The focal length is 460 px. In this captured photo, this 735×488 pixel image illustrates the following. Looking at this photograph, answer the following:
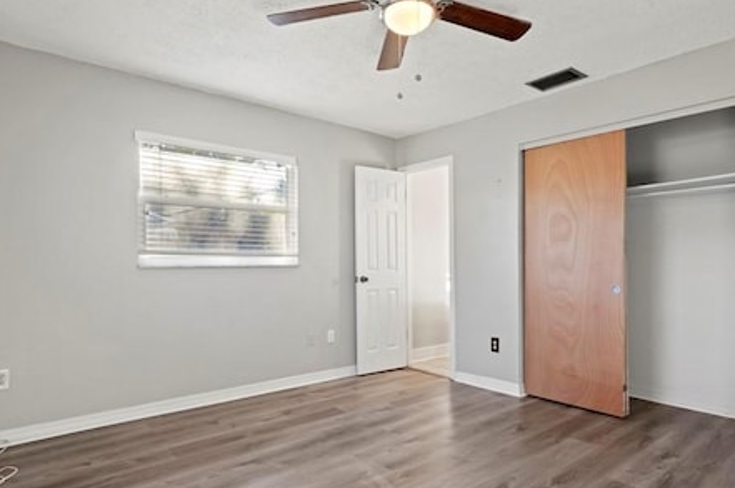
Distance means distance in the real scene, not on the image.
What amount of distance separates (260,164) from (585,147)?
8.94ft

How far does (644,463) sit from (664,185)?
83.7 inches

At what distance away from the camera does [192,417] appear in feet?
11.1

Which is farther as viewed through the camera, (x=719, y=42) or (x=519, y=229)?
(x=519, y=229)

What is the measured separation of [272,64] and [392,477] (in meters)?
2.77

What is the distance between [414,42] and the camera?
9.76 feet

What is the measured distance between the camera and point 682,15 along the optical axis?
271 centimetres

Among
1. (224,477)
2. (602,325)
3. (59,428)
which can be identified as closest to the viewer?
(224,477)

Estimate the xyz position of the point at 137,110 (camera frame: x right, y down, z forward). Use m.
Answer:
(-1.74, -1.00, 3.46)

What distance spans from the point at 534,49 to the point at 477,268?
2.00m

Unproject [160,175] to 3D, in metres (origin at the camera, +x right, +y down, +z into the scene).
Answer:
(-1.62, -0.53, 3.56)

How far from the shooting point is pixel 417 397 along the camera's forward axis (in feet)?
12.9

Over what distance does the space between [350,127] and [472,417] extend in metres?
3.03

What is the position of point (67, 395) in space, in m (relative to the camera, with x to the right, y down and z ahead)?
(-2.06, 1.04, 3.04)

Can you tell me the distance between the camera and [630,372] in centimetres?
400

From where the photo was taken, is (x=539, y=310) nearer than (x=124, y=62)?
No

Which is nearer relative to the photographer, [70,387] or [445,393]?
[70,387]

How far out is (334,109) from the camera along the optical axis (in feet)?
13.9

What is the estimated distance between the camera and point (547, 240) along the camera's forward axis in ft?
12.9

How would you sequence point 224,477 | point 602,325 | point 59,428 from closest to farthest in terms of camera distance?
point 224,477 < point 59,428 < point 602,325

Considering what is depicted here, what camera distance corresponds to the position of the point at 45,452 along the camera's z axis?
271 cm

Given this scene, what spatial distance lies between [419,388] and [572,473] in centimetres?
182

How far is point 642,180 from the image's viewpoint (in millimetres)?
4061
